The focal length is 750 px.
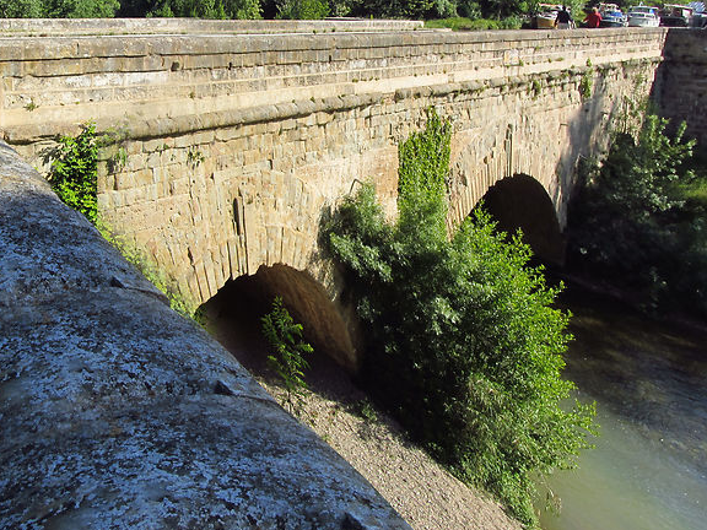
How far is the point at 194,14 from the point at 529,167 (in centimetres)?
2701

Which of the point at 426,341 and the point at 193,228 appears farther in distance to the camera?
the point at 426,341

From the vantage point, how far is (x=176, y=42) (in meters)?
6.41

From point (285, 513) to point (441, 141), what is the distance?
8922mm

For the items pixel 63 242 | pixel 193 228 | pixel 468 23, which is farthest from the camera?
pixel 468 23

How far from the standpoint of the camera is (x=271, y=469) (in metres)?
1.32

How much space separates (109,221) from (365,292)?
3.61m

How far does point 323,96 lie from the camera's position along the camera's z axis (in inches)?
313

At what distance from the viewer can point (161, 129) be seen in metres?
6.24

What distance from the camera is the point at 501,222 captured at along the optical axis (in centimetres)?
1561

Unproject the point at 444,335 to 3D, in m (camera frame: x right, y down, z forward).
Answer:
(1.07, 0.82, 8.68)

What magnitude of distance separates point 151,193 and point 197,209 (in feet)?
1.62

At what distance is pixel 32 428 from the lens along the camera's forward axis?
54.2 inches

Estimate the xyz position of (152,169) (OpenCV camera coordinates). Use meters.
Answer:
(-1.68, -0.80, 6.32)

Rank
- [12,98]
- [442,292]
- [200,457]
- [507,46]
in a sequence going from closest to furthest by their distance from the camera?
[200,457] < [12,98] < [442,292] < [507,46]

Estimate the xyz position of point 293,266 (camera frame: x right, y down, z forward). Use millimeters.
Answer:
(-636, 16, 8061)

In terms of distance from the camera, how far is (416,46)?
914 centimetres

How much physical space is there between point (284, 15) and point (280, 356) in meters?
25.6

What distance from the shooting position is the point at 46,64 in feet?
18.4

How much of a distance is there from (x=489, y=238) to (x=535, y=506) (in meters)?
3.24

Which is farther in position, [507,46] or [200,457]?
[507,46]

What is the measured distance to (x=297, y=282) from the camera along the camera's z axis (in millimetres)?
8778

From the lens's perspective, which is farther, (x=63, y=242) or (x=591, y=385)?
(x=591, y=385)
